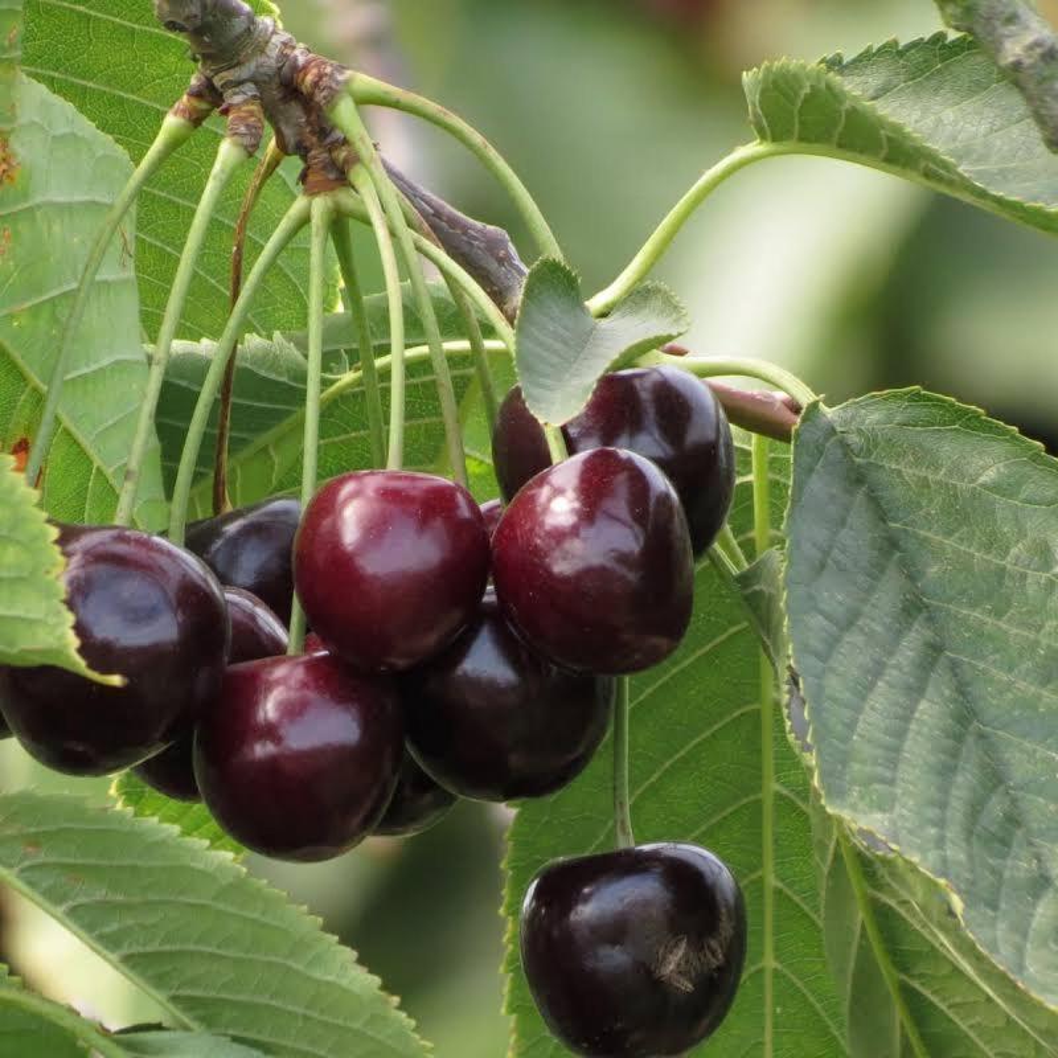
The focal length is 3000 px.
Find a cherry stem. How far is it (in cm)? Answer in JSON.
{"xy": [312, 377], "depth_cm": 31.9}
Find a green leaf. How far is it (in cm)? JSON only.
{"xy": [582, 337], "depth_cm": 29.6}
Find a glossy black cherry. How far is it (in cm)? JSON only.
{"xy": [642, 430], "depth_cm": 30.9}
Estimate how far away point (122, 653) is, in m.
0.288
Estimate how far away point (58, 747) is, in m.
0.293
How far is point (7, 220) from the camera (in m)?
0.358
